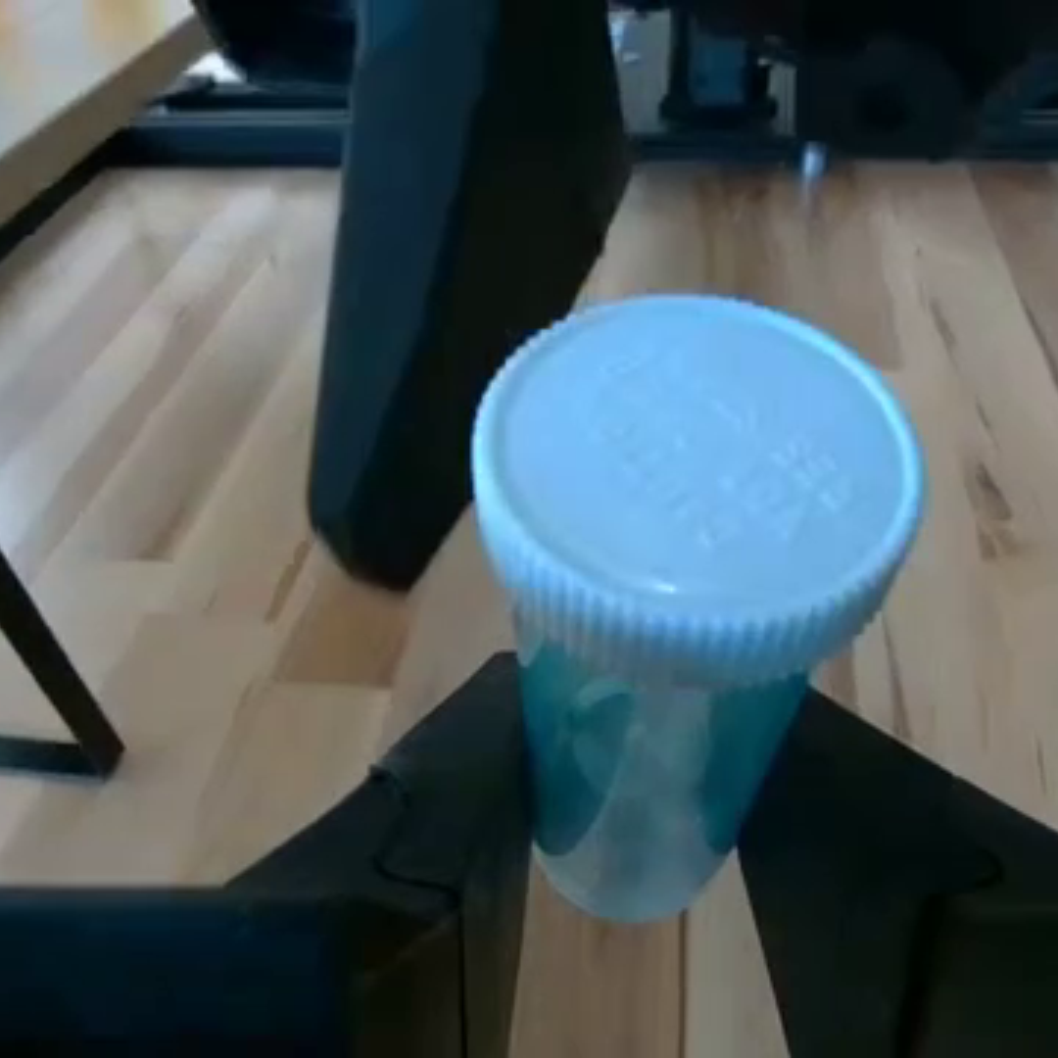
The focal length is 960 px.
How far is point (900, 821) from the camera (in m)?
0.068
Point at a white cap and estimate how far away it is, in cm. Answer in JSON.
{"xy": [700, 471], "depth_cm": 6.1}
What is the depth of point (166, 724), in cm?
27.1
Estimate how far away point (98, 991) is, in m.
0.035
